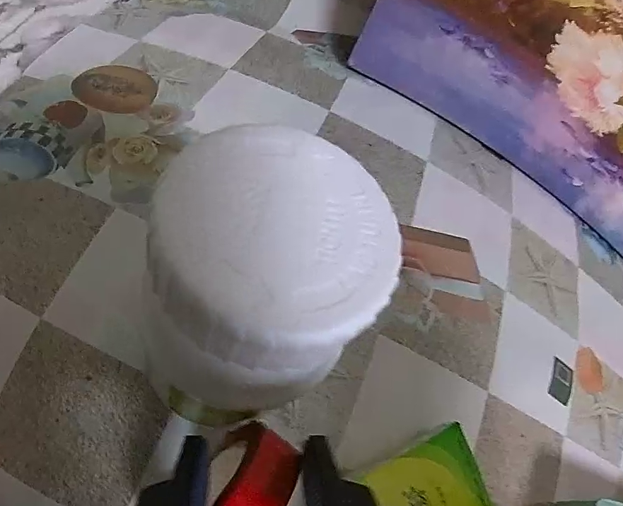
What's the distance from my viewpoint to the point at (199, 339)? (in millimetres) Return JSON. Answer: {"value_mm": 77}
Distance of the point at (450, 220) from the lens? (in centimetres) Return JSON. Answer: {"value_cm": 24.5}
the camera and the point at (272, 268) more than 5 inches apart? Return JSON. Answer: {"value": false}
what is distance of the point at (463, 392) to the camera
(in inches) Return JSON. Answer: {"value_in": 7.6}
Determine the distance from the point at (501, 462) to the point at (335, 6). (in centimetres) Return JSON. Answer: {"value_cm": 32.6}
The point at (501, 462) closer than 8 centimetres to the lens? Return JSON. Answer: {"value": false}
